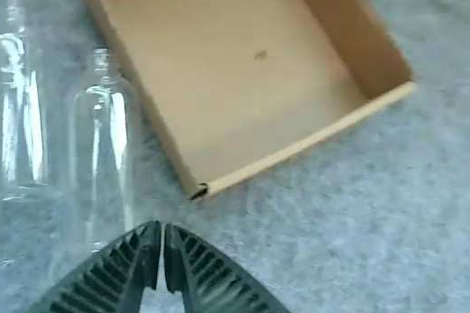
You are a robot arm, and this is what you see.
Is the bottle less than 5.8 cm wide? Format: JSON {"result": true}
To reach the box at (235,59) in this image, which way should the bottle go vertically? Format: JSON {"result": "up"}
The box at (235,59) stays where it is. Does the bottle need to be moved left or right to reach it? Format: JSON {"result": "right"}
